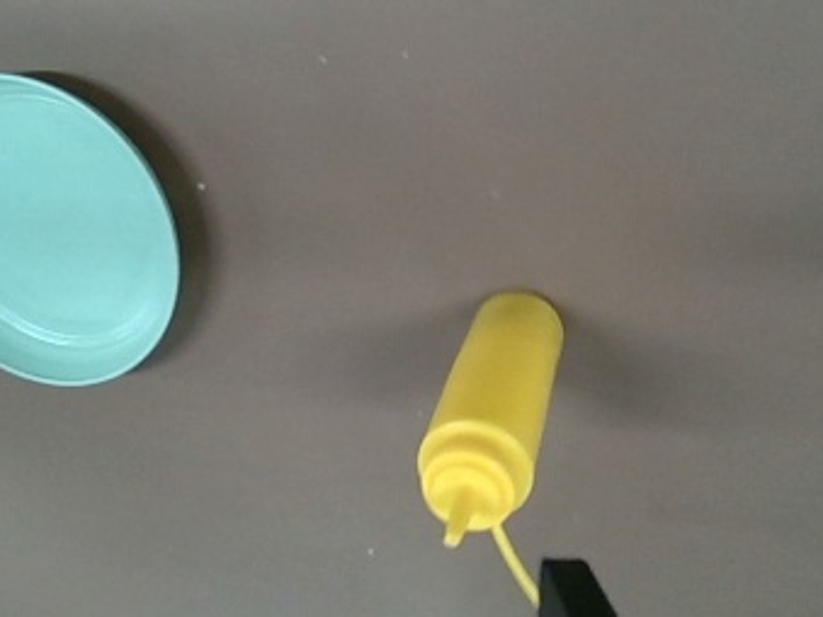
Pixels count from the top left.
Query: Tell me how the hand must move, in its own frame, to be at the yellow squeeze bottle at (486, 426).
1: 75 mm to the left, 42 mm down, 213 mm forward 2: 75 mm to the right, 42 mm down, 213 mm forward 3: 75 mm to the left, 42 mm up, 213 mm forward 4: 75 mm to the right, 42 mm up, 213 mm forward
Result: 2: 75 mm to the right, 42 mm down, 213 mm forward
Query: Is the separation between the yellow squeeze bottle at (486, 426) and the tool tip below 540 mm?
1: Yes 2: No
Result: 1: Yes
